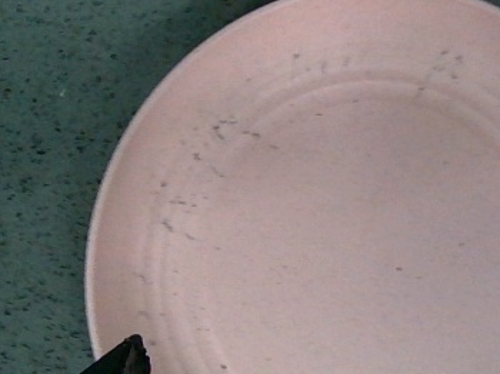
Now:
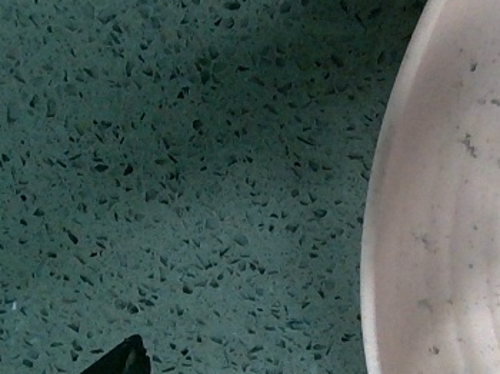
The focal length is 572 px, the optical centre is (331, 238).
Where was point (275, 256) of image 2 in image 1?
[58, 293]
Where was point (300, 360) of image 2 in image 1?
[75, 359]
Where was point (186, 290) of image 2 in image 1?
[2, 316]
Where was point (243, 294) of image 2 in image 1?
[39, 318]
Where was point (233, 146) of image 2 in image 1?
[35, 229]
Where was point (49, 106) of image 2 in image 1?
out of view
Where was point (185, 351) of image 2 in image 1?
out of view
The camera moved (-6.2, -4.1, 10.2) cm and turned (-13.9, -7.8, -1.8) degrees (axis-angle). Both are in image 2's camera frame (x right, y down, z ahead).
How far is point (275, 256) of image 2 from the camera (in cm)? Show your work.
Match in image 1: (58, 293)
Lens distortion: small
With the camera's turn undone = (58, 293) rotated by (13.9, 7.8, 1.8) degrees = (148, 147)
Shift in x = 148 - 275 = -127 px
Pixels from centre = 148 - 331 = -183 px
Depth = (focal length * move right - pixels from centre * move ahead) / shift = (572 * (-6.2) - (-183) * 10.2) / (-127) = (-3546.4 - (-1866.6)) / (-127) = -1679.8 / (-127) = 13.2 cm
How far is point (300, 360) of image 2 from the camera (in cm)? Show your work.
Match in image 1: (75, 359)
Lens distortion: small
With the camera's turn undone = (75, 359) rotated by (13.9, 7.8, 1.8) degrees = (166, 210)
Shift in y = 210 - 360 = -150 px
Pixels from centre = 210 - 238 = -28 px
Depth = (focal length * move down - pixels from centre * move ahead) / shift = (572 * (-4.1) - (-28) * 10.2) / (-150) = (-2345.2 - (-285.6)) / (-150) = -2059.6 / (-150) = 13.7 cm
